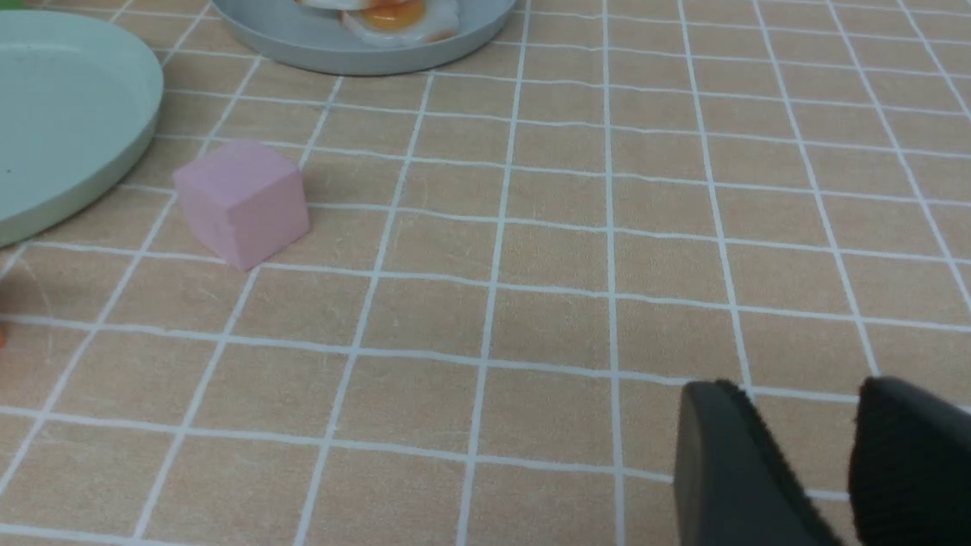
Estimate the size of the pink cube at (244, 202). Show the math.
True size ~ 5.1 cm
Opposite edges: (192, 230), (300, 174)
Size in the image = sqrt((300 - 192)**2 + (230 - 174)**2) = 122 px
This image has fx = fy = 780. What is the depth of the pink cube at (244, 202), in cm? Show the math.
Distance from the camera = focal length * true size / size in the image = 780 * 5.1 / 122 = 32.6 cm
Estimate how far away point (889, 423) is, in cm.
10.5
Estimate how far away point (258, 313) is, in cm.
30.0
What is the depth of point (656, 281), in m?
0.319
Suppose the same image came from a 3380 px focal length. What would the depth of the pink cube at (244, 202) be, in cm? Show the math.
Distance from the camera = focal length * true size / size in the image = 3380 * 5.1 / 122 = 141.3 cm
